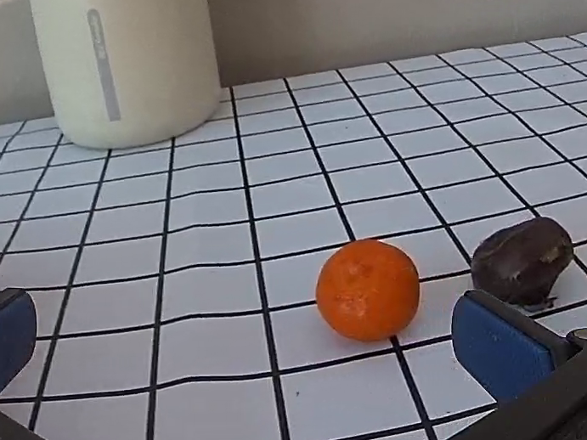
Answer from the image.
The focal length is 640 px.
the orange at column 366, row 281 breadth (centimeters) ... 3.8
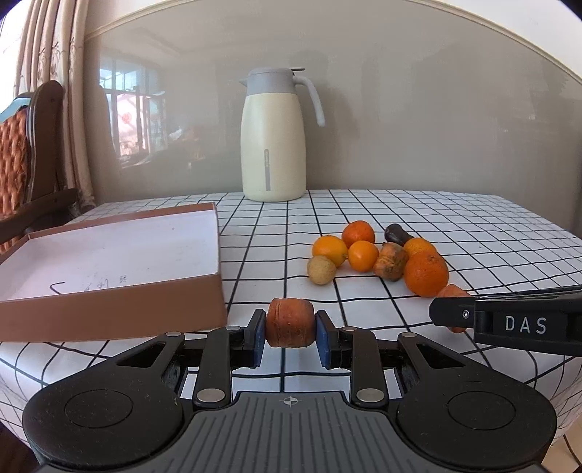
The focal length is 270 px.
the tan round fruit at column 320, row 266 breadth (centimeters) ... 2.6
